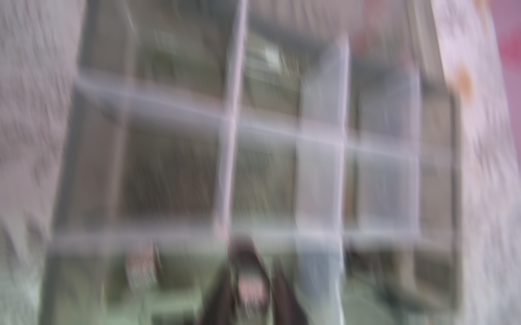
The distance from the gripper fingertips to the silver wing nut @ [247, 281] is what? 0.4 in
